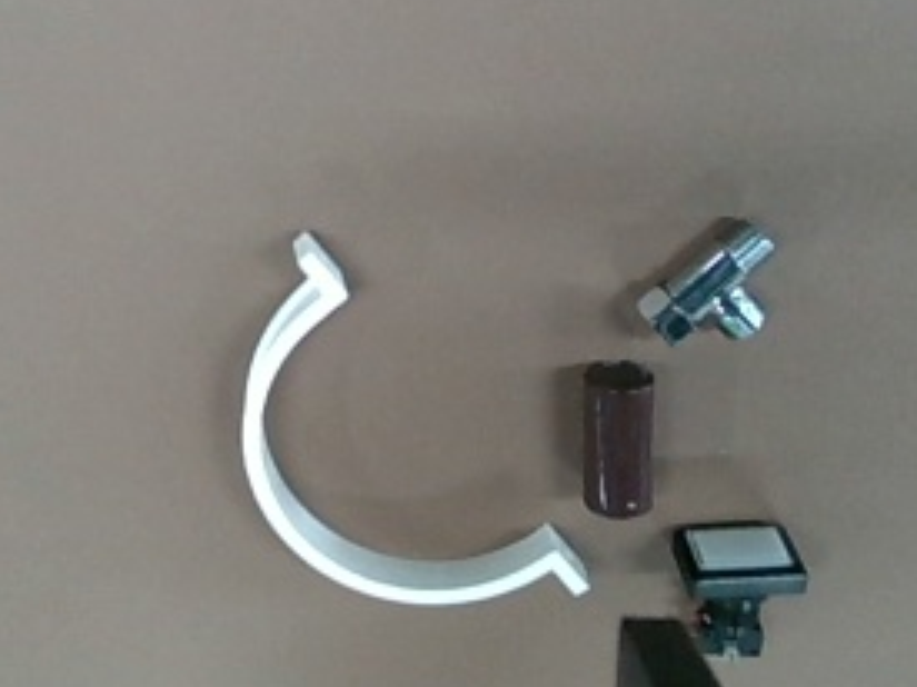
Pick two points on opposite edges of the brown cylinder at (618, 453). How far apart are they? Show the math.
True size: about 6.5 cm
Edge pixels: (618, 361), (618, 515)
Size in the image = 515 - 361 = 154 px
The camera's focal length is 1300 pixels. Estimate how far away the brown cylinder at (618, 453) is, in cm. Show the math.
Depth = focal length * true size / size in the image = 1300 * 6.5 / 154 = 54.9 cm
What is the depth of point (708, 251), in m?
0.535
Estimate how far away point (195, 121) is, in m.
0.525
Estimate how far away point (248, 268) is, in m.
0.543
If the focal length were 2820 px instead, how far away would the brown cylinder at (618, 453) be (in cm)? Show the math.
Depth = focal length * true size / size in the image = 2820 * 6.5 / 154 = 119.0 cm
